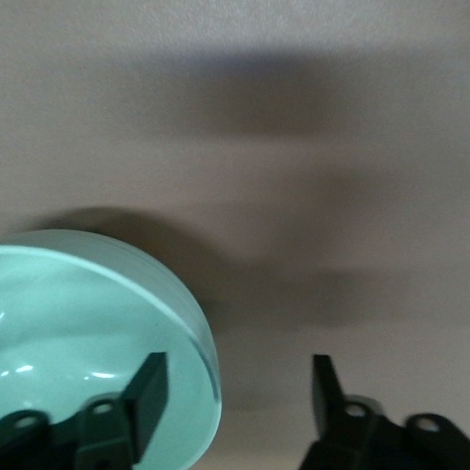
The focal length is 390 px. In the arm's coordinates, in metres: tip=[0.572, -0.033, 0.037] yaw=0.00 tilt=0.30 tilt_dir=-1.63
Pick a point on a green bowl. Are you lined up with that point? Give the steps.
Green bowl: pixel (58, 313)
Where the gripper would land: (247, 317)
Gap right in the image ≈ -0.091 m
Gap up in the image ≈ 0.010 m
Image right, in the arm's axes = (cos(yaw), sin(yaw)) = (cos(0.00), sin(0.00)) = (1.000, 0.000)
Image up, in the arm's axes = (-sin(yaw), cos(yaw)) = (0.000, 1.000)
Move = gap right * image right + gap up * image up = -0.091 * (1.000, 0.000) + 0.010 * (0.000, 1.000) = (-0.091, 0.010) m
Target = tip + move = (0.572, -0.033) + (-0.091, 0.010) = (0.481, -0.023) m
Length of the move = sqrt((-0.091)^2 + 0.010^2) = 0.092 m
Lined up (within 0.02 m)? 0.092 >= 0.02, so no
